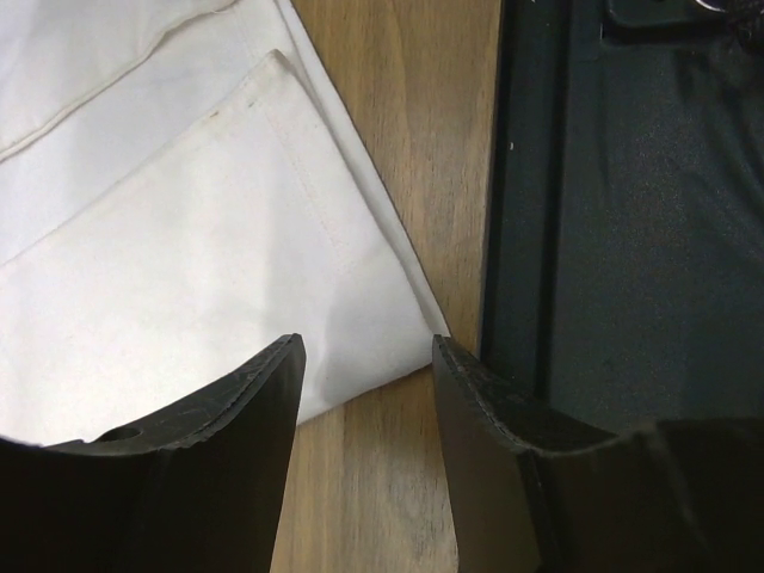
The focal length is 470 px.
Current distance from fingertips to the white cloth at pixel <168, 245> in inches? Return JSON. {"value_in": 4.2}
